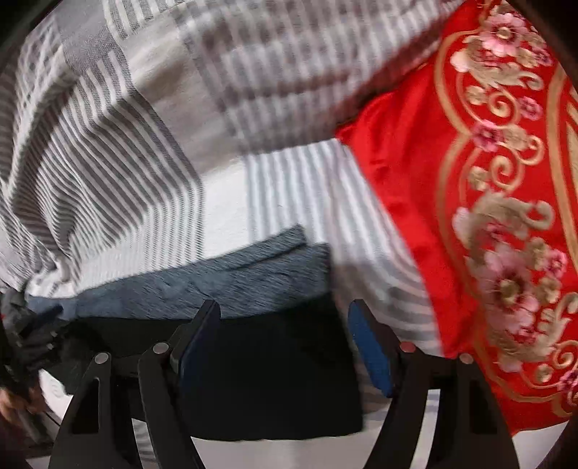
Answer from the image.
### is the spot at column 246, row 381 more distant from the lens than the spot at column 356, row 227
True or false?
false

